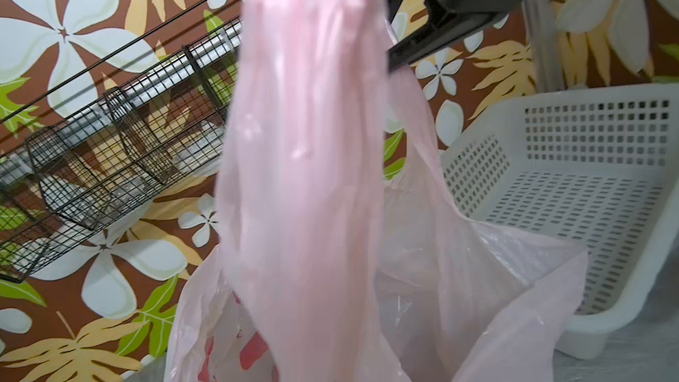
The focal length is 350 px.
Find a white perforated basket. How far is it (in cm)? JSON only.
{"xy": [584, 165], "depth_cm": 50.2}
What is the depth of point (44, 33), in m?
0.477
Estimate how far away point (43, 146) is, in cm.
49.3
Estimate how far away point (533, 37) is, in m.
0.677
